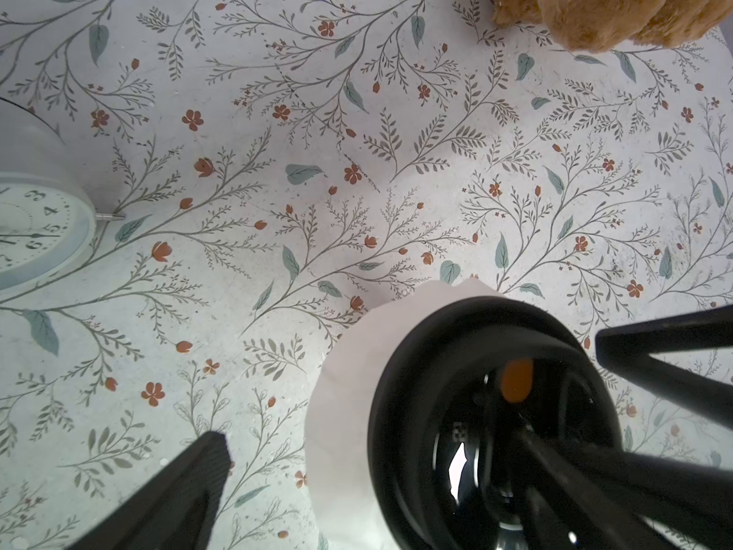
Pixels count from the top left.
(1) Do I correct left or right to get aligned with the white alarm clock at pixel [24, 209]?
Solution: left
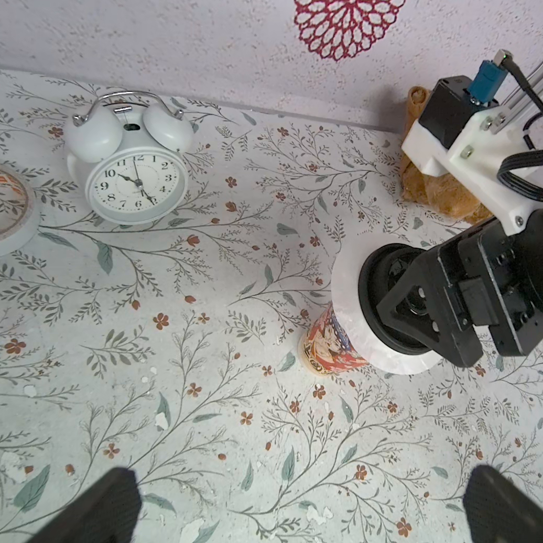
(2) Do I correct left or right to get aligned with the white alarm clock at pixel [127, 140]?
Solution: left
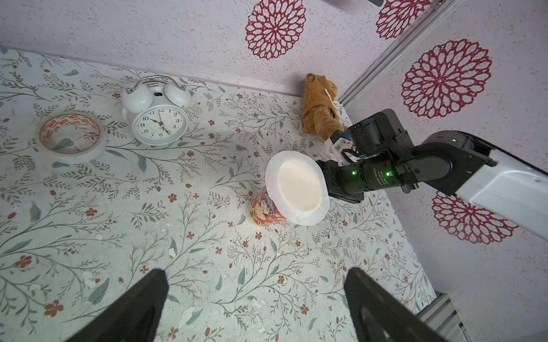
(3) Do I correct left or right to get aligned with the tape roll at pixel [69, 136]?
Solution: left
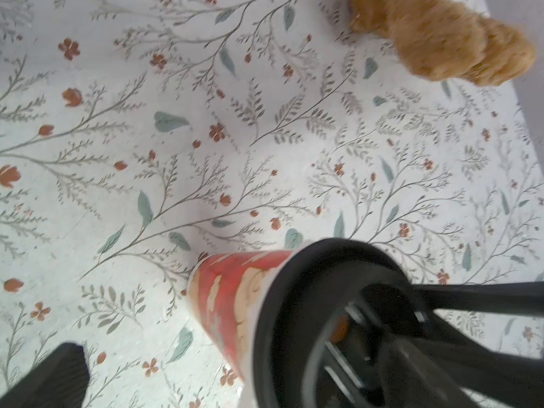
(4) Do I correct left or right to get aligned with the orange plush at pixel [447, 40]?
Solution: right
